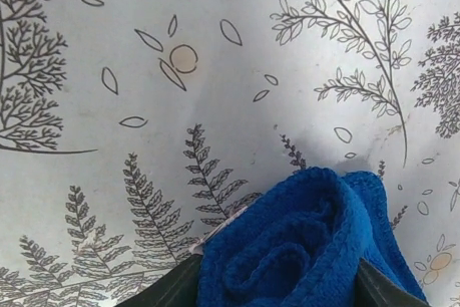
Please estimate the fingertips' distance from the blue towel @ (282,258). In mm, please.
18 millimeters.
